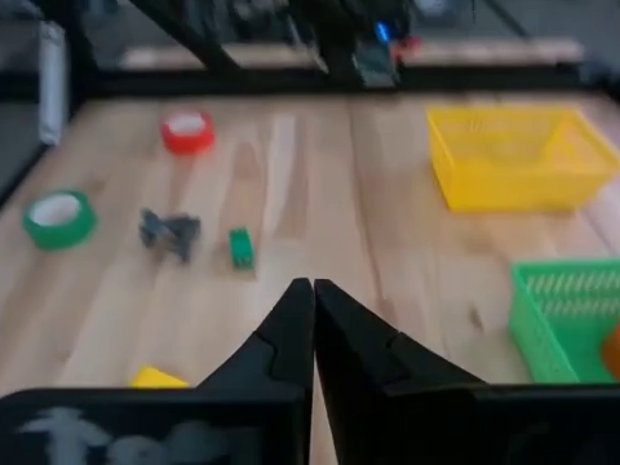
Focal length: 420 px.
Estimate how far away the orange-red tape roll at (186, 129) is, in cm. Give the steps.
True size ≈ 6.0 cm
Edges: (162, 133), (213, 133)
Apparent size = 213 - 162 = 51 px
Distance from the camera = focal length × true size / apparent size = 420 × 6.0 / 51 = 49.4 cm
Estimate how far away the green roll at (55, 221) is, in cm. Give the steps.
True size ≈ 5.8 cm
Edges: (29, 234), (89, 206)
Apparent size = √((89 - 29)² + (234 - 206)²) = 66 px
Distance from the camera = focal length × true size / apparent size = 420 × 5.8 / 66 = 36.9 cm
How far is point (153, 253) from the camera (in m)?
0.385
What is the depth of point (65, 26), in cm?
54.2
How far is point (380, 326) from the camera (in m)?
0.081
